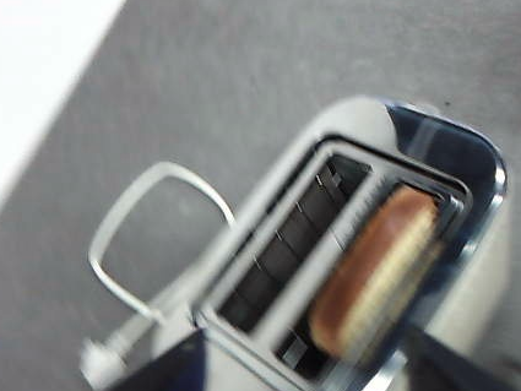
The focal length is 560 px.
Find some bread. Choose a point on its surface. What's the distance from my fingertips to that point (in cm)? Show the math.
Where the fingertips would meet: pixel (310, 366), depth: about 12.3 cm
Bread: pixel (372, 286), depth: about 30.8 cm
Ahead = object depth - fingertip depth = 30.8 - 12.3 = 18.5 cm
Right of the fingertips: about 3.6 cm
Down from the fingertips: about 0.0 cm
Straight-line distance = sqrt(ahead^2 + right^2 + down^2) = sqrt(18.5^2 + 3.6^2 + 0.0^2) = 18.8 cm
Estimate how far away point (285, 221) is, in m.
0.39
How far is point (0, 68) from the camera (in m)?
0.69
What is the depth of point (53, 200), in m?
0.70
